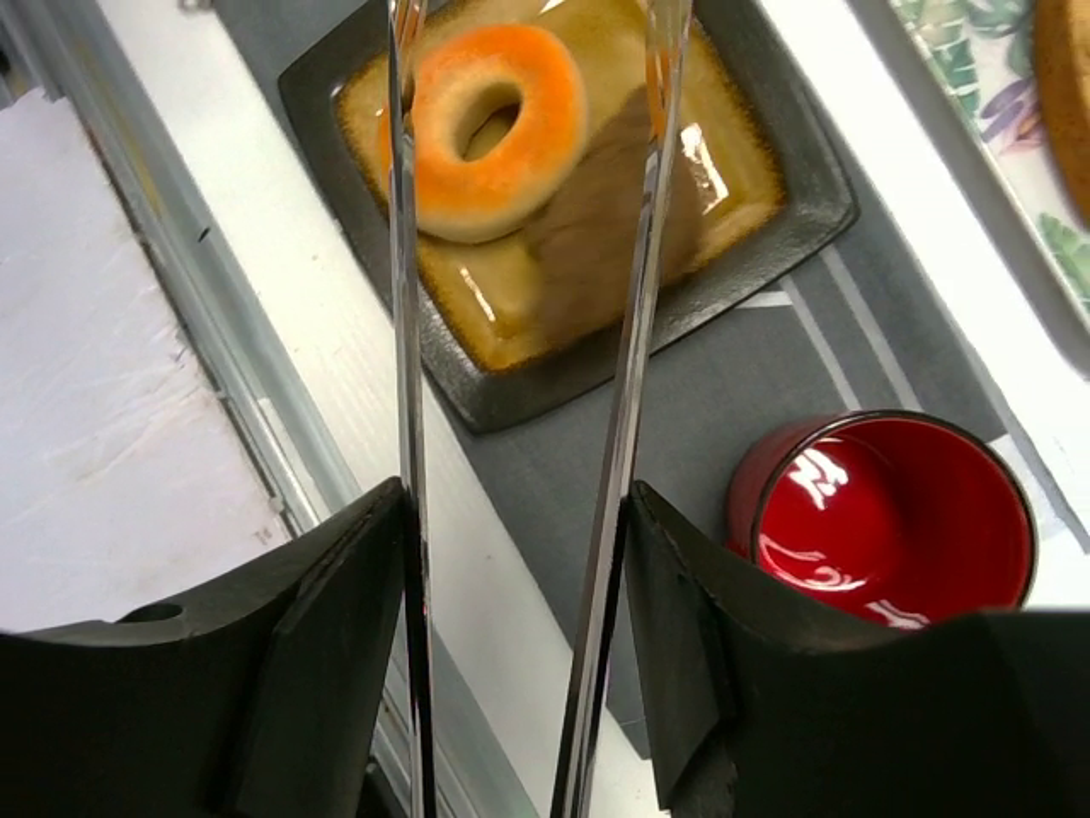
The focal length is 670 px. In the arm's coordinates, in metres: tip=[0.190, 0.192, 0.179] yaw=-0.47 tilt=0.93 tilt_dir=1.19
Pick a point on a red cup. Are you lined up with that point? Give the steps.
Red cup: pixel (886, 513)
Going straight down, the gripper lands at: (572, 467)
Gap right in the image ≈ 0.137 m
Gap up in the image ≈ -0.019 m
Image right, in the arm's axes = (cos(yaw), sin(yaw)) = (cos(-0.47), sin(-0.47)) = (0.892, -0.453)
Image up, in the arm's axes = (-sin(yaw), cos(yaw)) = (0.453, 0.892)
Move = gap right × image right + gap up × image up = 0.137 × (0.892, -0.453) + (-0.019) × (0.453, 0.892) = (0.114, -0.079) m
Target = tip + move = (0.190, 0.192) + (0.114, -0.079) = (0.304, 0.113) m
Length of the move = √(0.114² + (-0.079)²) = 0.139 m
Lined up (within 0.02 m)? 0.139 ≥ 0.02, so no
